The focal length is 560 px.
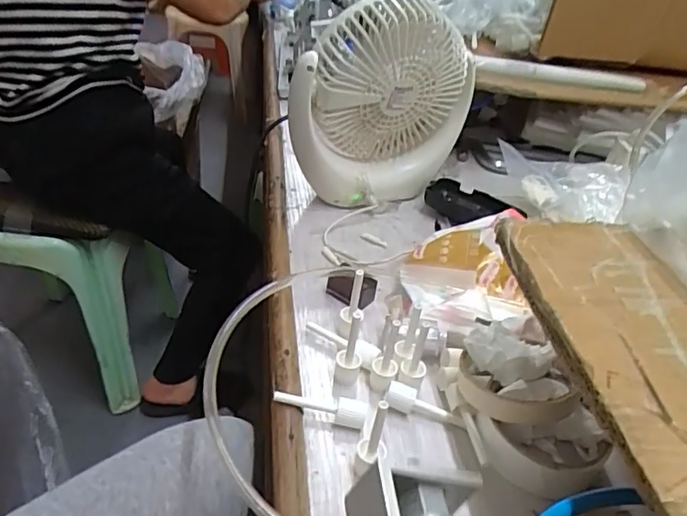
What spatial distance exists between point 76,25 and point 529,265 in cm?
81.2

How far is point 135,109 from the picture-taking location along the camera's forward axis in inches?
38.66

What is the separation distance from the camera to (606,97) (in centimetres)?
72.3

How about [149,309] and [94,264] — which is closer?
[94,264]

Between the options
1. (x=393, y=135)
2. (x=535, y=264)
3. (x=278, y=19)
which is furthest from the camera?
(x=278, y=19)

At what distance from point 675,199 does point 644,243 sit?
33mm

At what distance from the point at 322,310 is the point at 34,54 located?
695mm

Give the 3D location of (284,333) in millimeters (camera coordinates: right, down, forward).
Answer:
(-46, 59, 441)

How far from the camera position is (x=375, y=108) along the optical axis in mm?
562

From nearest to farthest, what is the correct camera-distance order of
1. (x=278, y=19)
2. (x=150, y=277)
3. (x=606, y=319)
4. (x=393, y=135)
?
(x=606, y=319)
(x=393, y=135)
(x=278, y=19)
(x=150, y=277)

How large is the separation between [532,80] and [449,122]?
14.5cm

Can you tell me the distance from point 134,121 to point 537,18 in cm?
68.4

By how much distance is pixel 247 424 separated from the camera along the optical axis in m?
0.470

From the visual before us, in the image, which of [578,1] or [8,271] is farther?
[8,271]

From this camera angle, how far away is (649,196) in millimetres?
370

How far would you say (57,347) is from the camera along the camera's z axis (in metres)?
1.440

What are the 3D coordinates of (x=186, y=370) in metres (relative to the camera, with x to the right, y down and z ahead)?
(-0.334, 0.238, 1.187)

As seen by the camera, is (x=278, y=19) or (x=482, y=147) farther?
(x=278, y=19)

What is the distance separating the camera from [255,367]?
109.2 cm

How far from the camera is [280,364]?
42.0 cm

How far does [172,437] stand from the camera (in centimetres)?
42.7

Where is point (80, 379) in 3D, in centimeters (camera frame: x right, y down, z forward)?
(-57.4, 26.4, 121.8)

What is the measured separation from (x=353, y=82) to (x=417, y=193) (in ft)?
0.533
